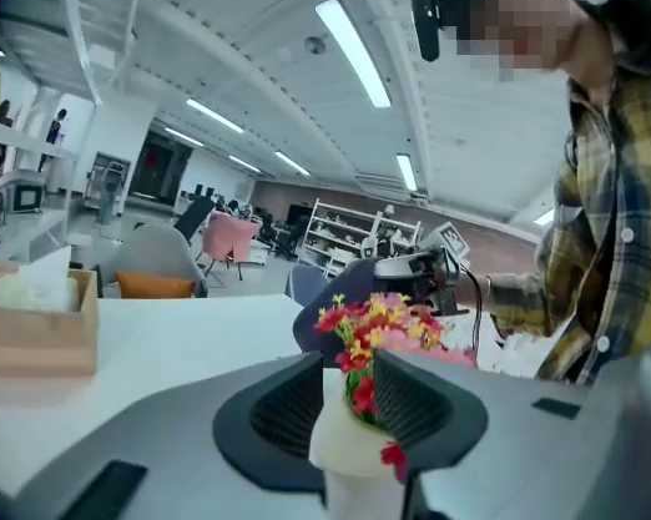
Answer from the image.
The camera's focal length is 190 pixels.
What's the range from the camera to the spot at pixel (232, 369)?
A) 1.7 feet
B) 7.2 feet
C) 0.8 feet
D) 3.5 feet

C)

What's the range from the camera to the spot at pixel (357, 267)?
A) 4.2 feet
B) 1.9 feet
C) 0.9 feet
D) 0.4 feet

C)

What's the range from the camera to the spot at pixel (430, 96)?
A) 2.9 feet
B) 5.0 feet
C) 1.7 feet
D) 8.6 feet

B)

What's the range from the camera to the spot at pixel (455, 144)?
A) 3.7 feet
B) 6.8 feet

B)

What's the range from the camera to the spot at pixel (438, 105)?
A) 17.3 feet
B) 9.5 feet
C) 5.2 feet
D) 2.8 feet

C)

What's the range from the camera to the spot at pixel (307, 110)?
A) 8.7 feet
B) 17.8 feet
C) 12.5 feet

A)

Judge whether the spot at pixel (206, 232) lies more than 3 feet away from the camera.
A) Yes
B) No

A)

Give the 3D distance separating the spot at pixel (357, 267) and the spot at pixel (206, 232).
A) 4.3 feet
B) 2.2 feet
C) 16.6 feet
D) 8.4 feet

D)

